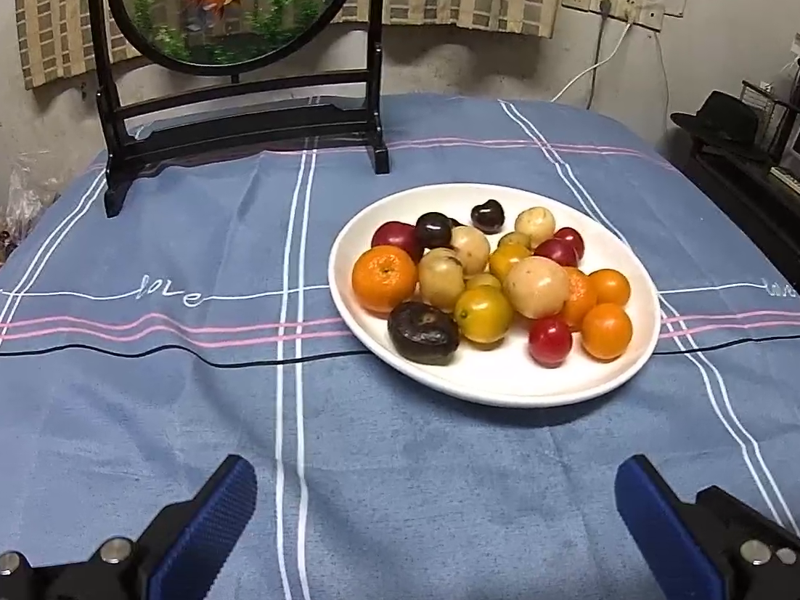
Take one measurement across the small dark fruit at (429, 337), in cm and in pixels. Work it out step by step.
True size ≈ 4.8 cm
Edges: (388, 318), (455, 349)
Size in the image = sqrt((455 - 388)^2 + (349 - 318)^2) = 74 px
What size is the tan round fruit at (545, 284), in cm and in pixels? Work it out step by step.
True size ≈ 4.5 cm
Edges: (508, 297), (568, 277)
Size in the image = sqrt((568 - 508)^2 + (297 - 277)^2) = 63 px
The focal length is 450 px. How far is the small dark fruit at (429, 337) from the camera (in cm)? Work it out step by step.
Depth = focal length * true size / size in the image = 450 * 4.8 / 74 = 29.2 cm
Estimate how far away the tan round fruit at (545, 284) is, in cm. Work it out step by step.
Depth = focal length * true size / size in the image = 450 * 4.5 / 63 = 32.1 cm
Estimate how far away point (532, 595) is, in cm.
19.8
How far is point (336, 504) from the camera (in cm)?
22.9
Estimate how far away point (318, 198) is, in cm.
45.1
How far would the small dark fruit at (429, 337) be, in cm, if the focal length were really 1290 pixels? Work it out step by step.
Depth = focal length * true size / size in the image = 1290 * 4.8 / 74 = 83.7 cm
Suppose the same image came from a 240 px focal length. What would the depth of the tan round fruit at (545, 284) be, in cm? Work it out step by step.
Depth = focal length * true size / size in the image = 240 * 4.5 / 63 = 17.1 cm
